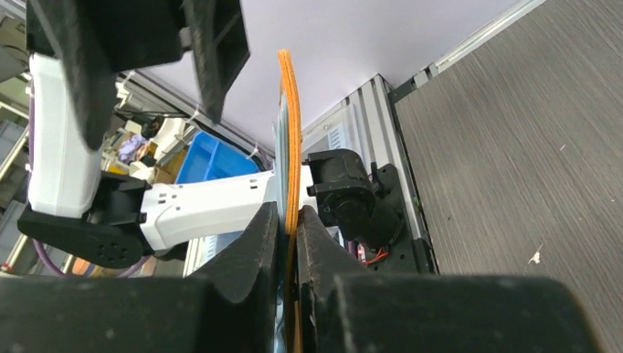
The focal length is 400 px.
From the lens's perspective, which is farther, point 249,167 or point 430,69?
point 249,167

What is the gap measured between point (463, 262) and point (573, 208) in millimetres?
119

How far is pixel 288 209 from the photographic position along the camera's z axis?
0.398 feet

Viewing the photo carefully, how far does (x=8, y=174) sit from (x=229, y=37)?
4070 mm

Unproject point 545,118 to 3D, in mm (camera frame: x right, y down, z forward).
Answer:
(262, -65, 449)

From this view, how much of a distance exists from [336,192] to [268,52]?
13.95 inches

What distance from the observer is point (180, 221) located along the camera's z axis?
16.68 inches

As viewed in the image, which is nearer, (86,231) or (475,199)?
(86,231)

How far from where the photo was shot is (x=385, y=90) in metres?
0.70

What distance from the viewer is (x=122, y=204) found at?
428 millimetres

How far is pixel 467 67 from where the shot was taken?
0.57 meters

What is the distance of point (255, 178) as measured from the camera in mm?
446

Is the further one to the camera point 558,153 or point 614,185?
point 558,153

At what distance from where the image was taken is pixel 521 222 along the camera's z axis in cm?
41.4

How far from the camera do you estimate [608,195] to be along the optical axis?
370mm

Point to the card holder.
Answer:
(289, 133)

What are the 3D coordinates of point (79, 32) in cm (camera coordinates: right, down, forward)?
(-10.0, -6.2, 16.2)

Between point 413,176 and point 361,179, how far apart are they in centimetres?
15.1
